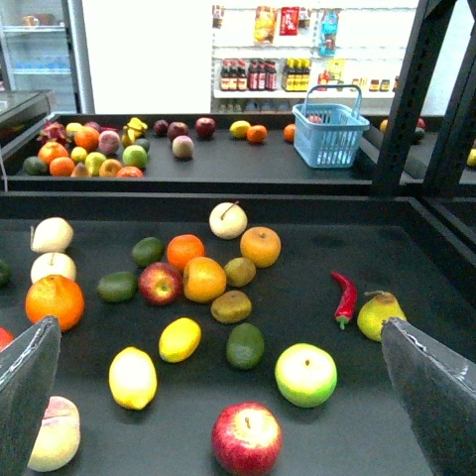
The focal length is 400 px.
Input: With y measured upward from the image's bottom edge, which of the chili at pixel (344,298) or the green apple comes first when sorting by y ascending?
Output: the green apple
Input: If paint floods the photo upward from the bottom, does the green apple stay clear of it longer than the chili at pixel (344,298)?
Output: no
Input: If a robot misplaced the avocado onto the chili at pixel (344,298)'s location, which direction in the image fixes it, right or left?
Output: left
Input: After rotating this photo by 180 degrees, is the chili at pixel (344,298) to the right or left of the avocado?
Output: left
